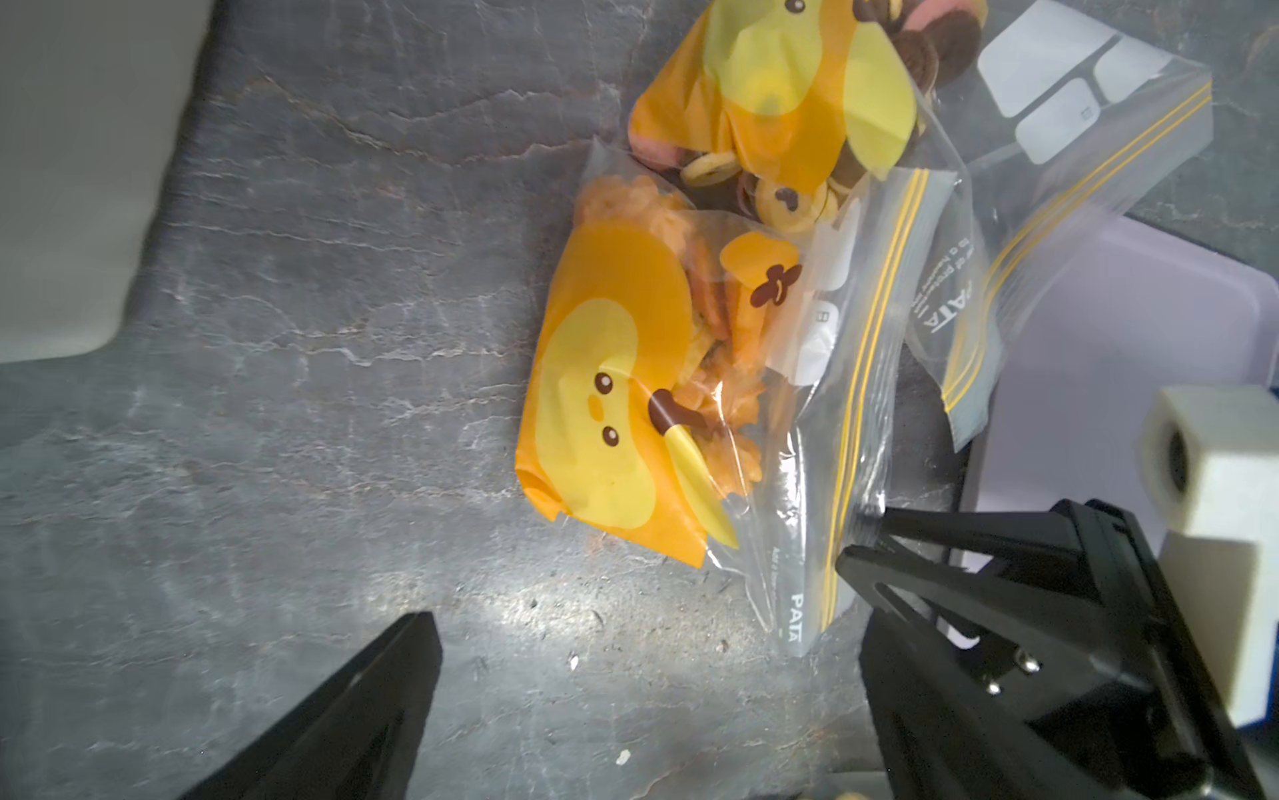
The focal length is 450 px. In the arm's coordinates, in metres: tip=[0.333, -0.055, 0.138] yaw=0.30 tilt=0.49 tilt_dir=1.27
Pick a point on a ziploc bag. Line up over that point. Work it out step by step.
Ziploc bag: pixel (708, 404)
Going straight down, the gripper lands at: (585, 509)
Offset right in the picture ≈ 0.048 m
Offset up in the picture ≈ 0.039 m
Picture right, in the arm's axes = (cos(yaw), sin(yaw)) = (cos(0.30), sin(0.30)) = (0.955, 0.296)
Picture up, in the arm's axes = (-sin(yaw), cos(yaw)) = (-0.296, 0.955)
Move = offset right * picture right + offset up * picture up = 0.048 * (0.955, 0.296) + 0.039 * (-0.296, 0.955) = (0.034, 0.051) m
Target = tip + move = (0.333, -0.055) + (0.034, 0.051) = (0.367, -0.004) m
Length of the move = sqrt(0.034^2 + 0.051^2) = 0.061 m
Already lined up (within 0.02 m)? 0.061 >= 0.02, so no
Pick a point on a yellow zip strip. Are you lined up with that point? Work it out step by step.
Yellow zip strip: pixel (846, 476)
Going straight down, the gripper lands at: (585, 509)
Offset right in the picture ≈ 0.102 m
Offset up in the picture ≈ 0.010 m
Picture right, in the arm's axes = (cos(yaw), sin(yaw)) = (cos(0.30), sin(0.30)) = (0.955, 0.296)
Picture up, in the arm's axes = (-sin(yaw), cos(yaw)) = (-0.296, 0.955)
Move = offset right * picture right + offset up * picture up = 0.102 * (0.955, 0.296) + 0.010 * (-0.296, 0.955) = (0.094, 0.040) m
Target = tip + move = (0.333, -0.055) + (0.094, 0.040) = (0.427, -0.015) m
Length of the move = sqrt(0.094^2 + 0.040^2) = 0.102 m
Lined up (within 0.02 m)? 0.102 >= 0.02, so no
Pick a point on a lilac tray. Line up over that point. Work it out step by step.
Lilac tray: pixel (1152, 315)
Going straight down, the gripper lands at: (585, 509)
Offset right in the picture ≈ 0.397 m
Offset up in the picture ≈ 0.079 m
Picture right, in the arm's axes = (cos(yaw), sin(yaw)) = (cos(0.30), sin(0.30)) = (0.955, 0.296)
Picture up, in the arm's axes = (-sin(yaw), cos(yaw)) = (-0.296, 0.955)
Move = offset right * picture right + offset up * picture up = 0.397 * (0.955, 0.296) + 0.079 * (-0.296, 0.955) = (0.356, 0.193) m
Target = tip + move = (0.333, -0.055) + (0.356, 0.193) = (0.689, 0.138) m
Length of the move = sqrt(0.356^2 + 0.193^2) = 0.405 m
Already lined up (within 0.02 m)? 0.405 >= 0.02, so no
